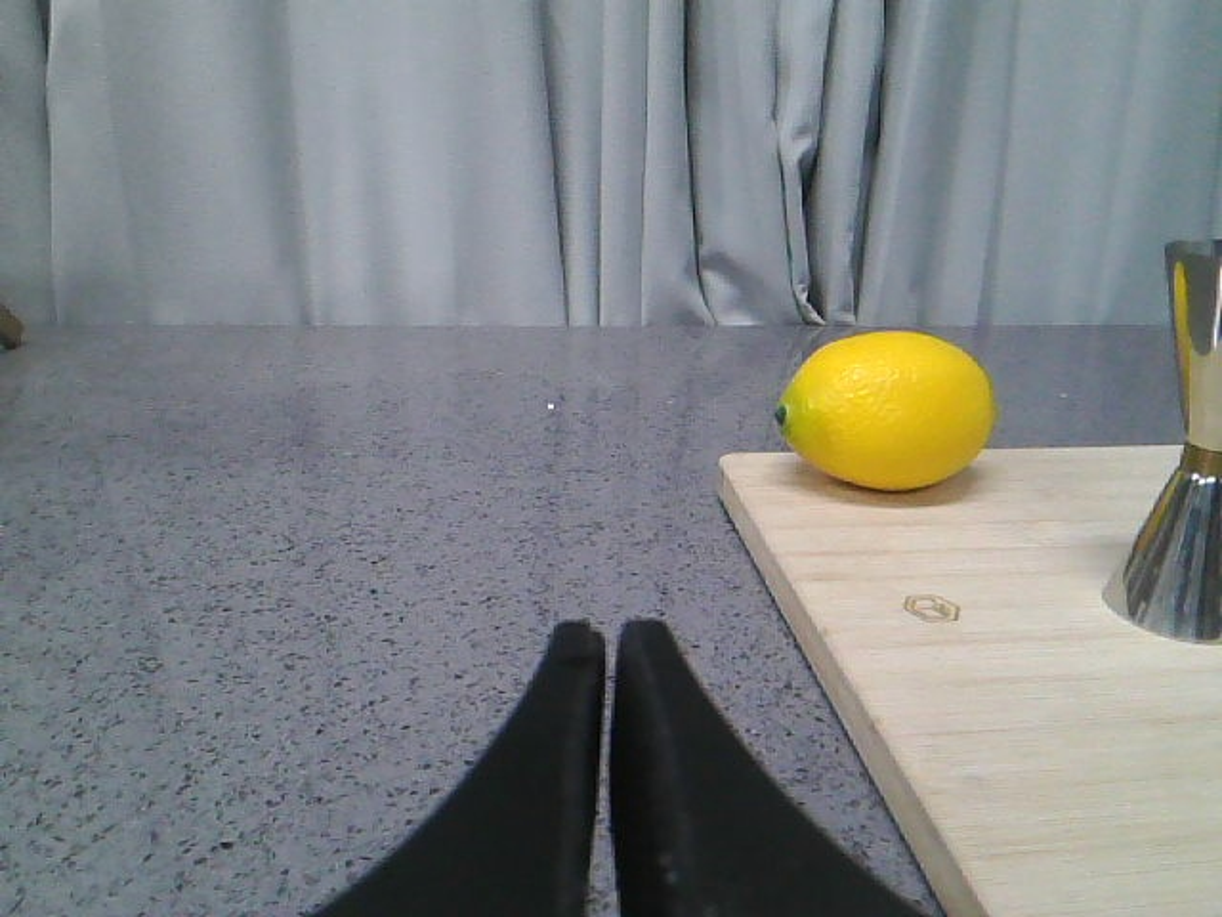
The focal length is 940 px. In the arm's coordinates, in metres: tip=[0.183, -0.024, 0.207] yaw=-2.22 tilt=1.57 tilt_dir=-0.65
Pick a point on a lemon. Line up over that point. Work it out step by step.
Lemon: pixel (884, 409)
Where the gripper would land: below the image
Error right in the image ≈ 0.107 m
Error up in the image ≈ 0.234 m
Image right, in the arm's axes = (cos(yaw), sin(yaw)) = (cos(-2.22), sin(-2.22)) = (-0.605, -0.797)
Image up, in the arm's axes = (-sin(yaw), cos(yaw)) = (0.797, -0.605)
Move = error right × image right + error up × image up = 0.107 × (-0.605, -0.797) + 0.234 × (0.797, -0.605) = (0.122, -0.227) m
New position = tip + move = (0.183, -0.024) + (0.122, -0.227) = (0.305, -0.251) m
Distance to move = √(0.122² + (-0.227)²) = 0.258 m
Lined up already (within 0.02 m)? 0.258 ≥ 0.02, so no
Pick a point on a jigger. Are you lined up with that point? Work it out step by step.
Jigger: pixel (1169, 581)
Where the gripper would land: below the image
Error right in the image ≈ 0.174 m
Error up in the image ≈ 0.153 m
Image right, in the arm's axes = (cos(yaw), sin(yaw)) = (cos(-2.22), sin(-2.22)) = (-0.605, -0.797)
Image up, in the arm's axes = (-sin(yaw), cos(yaw)) = (0.797, -0.605)
Move = error right × image right + error up × image up = 0.174 × (-0.605, -0.797) + 0.153 × (0.797, -0.605) = (0.017, -0.231) m
New position = tip + move = (0.183, -0.024) + (0.017, -0.231) = (0.200, -0.255) m
Distance to move = √(0.017² + (-0.231)²) = 0.232 m
Lined up (within 0.02 m)? 0.232 ≥ 0.02, so no
